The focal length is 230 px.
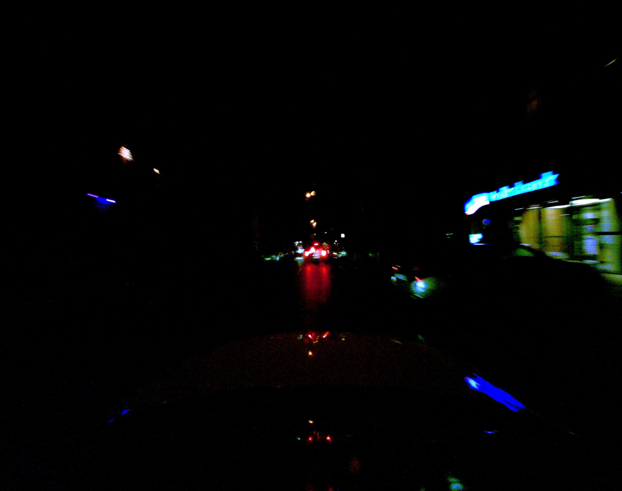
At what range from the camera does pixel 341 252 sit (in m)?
26.6

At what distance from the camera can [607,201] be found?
875 cm

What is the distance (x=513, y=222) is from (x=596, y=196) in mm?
4352

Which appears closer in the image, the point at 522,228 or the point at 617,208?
the point at 617,208

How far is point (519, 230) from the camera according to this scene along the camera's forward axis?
11.3 meters

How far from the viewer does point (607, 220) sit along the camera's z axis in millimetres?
8795

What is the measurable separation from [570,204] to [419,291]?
901 centimetres

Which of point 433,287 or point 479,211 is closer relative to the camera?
point 433,287

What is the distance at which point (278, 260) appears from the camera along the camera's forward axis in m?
24.5

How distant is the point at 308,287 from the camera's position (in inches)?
340

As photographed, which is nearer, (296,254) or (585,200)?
(585,200)

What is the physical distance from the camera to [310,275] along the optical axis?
40.8 feet

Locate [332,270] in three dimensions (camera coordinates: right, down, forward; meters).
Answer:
(1.13, 1.74, 15.41)

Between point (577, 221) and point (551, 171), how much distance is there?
2407 mm

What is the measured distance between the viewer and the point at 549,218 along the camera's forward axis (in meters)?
11.0

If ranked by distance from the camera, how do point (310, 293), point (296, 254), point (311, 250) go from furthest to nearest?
point (296, 254), point (311, 250), point (310, 293)

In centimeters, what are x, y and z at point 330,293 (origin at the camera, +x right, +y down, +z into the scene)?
(50, 163, 781)

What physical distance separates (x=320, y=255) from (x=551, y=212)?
54.9 feet

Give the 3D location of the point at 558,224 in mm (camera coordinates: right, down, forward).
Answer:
(11443, -927, 10972)

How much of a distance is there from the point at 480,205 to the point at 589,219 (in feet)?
14.7

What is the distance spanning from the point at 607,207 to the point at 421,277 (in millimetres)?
9513

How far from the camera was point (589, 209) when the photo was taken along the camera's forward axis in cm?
892

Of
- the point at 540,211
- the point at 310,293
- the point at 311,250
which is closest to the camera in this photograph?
the point at 310,293
